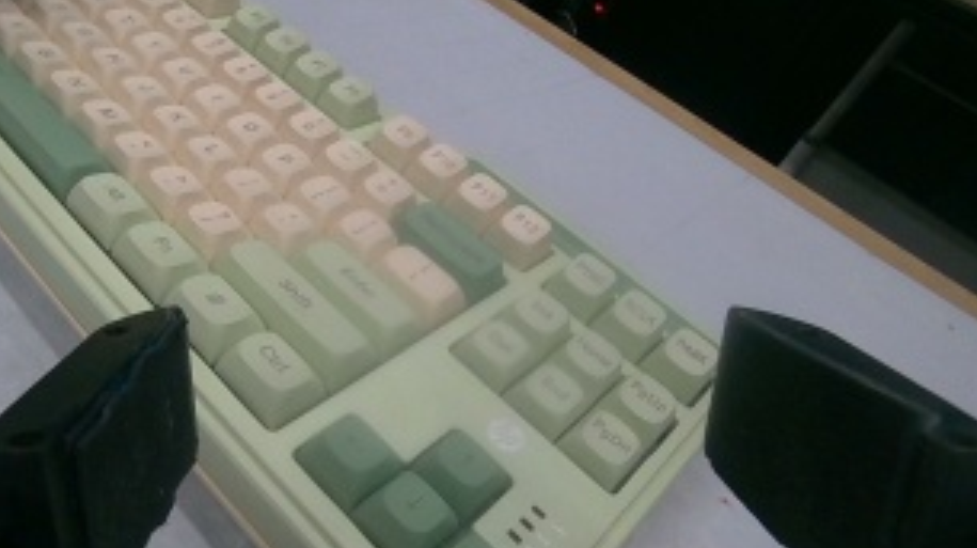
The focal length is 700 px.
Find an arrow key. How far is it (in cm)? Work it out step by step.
Pixel: (408, 504)
Edges: (378, 547), (434, 495)
Apparent size = sqrt((434 - 378)**2 + (547 - 495)**2) = 76 px
Physical size ~ 1.7 cm
Distance = focal length * physical size / apparent size = 700 * 1.7 / 76 = 15.7 cm
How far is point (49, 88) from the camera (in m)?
0.220
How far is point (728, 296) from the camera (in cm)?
31.3
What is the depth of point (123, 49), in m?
0.252
